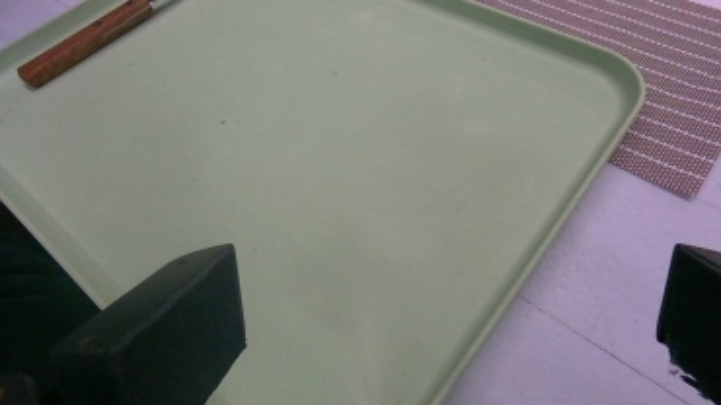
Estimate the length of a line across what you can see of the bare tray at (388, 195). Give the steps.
Actual size ≈ 25.7 cm
Opposite edges: (34, 233), (554, 233)
Size in the image = 554 - 34 = 520 px
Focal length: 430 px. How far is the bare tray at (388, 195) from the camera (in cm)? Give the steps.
Depth = focal length * actual size / size in the image = 430 * 25.7 / 520 = 21.3 cm
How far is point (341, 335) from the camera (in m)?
0.18
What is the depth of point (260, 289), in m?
0.20
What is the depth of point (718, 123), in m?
0.22
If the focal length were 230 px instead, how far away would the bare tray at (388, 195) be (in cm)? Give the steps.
Depth = focal length * actual size / size in the image = 230 * 25.7 / 520 = 11.4 cm
